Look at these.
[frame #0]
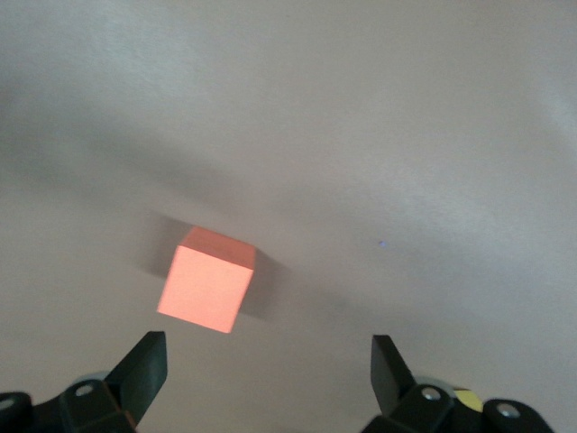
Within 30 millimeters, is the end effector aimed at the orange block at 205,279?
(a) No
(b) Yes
a
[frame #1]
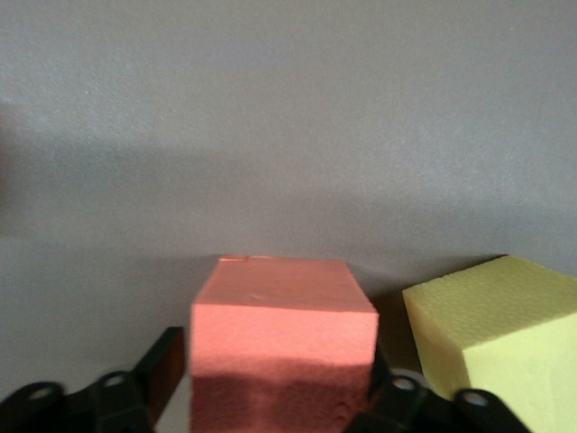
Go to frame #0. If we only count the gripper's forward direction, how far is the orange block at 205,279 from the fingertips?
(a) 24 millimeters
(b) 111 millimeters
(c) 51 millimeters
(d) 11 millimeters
b
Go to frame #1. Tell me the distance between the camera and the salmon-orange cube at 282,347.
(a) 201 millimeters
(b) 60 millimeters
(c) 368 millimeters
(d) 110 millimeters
d
